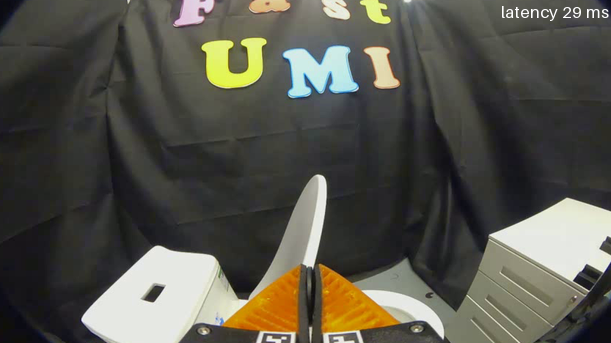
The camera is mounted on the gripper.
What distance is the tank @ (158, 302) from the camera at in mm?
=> 306 mm
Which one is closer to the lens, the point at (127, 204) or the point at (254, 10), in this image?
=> The point at (127, 204)
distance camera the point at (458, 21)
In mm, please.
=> 882 mm
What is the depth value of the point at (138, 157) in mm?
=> 894 mm
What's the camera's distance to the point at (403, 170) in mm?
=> 1264 mm
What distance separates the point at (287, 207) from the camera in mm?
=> 1129 mm
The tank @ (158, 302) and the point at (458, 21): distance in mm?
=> 1771 mm
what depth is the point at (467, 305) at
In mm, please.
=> 490 mm
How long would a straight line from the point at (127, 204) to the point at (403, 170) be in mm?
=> 1426 mm
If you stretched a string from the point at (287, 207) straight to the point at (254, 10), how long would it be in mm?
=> 1231 mm
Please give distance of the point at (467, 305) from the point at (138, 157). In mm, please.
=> 1405 mm
